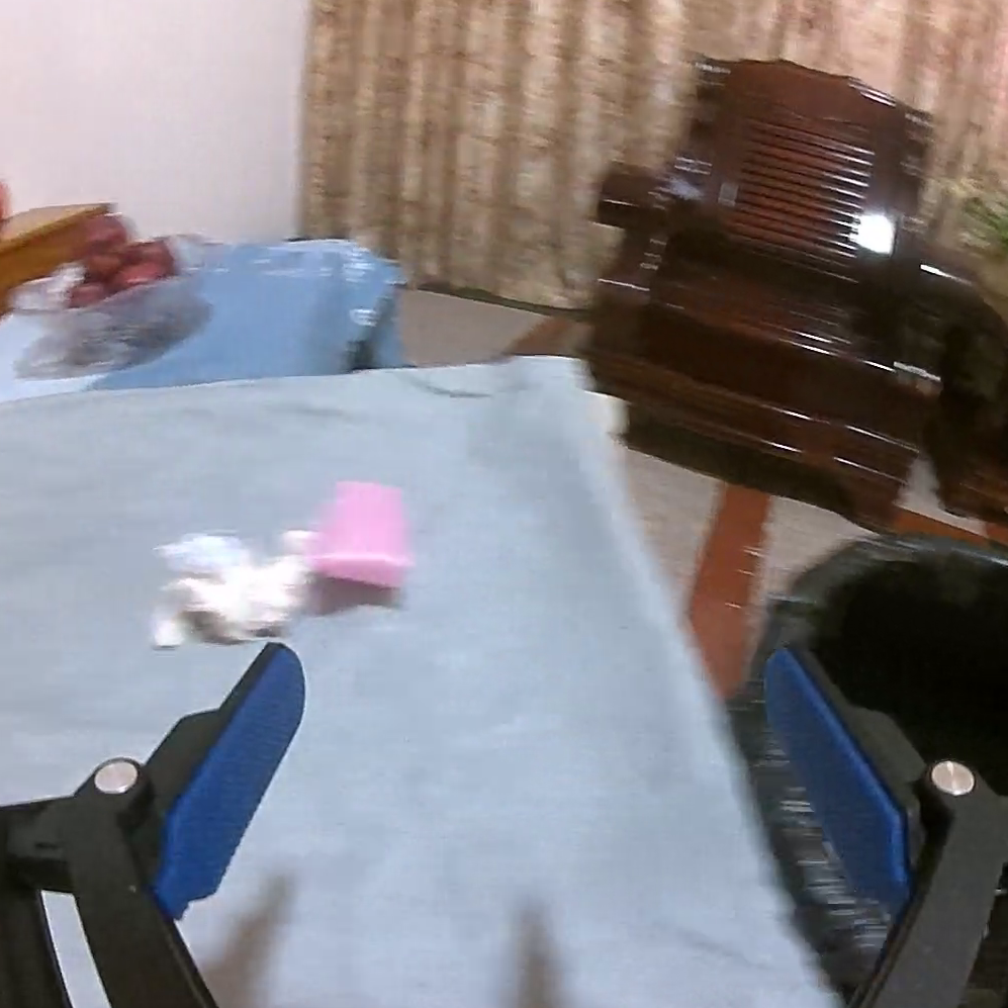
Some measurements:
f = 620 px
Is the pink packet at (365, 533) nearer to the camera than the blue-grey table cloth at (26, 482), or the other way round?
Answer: the pink packet
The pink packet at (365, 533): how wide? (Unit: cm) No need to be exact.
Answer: approx. 5 centimeters
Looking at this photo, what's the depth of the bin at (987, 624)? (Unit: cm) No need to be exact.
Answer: approx. 35 centimeters
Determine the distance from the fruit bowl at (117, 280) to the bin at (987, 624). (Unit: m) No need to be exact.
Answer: approx. 0.87 meters
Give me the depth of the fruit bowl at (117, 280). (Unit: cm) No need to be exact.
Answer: approx. 55 centimeters
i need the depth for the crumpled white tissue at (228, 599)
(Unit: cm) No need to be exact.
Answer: approx. 27 centimeters
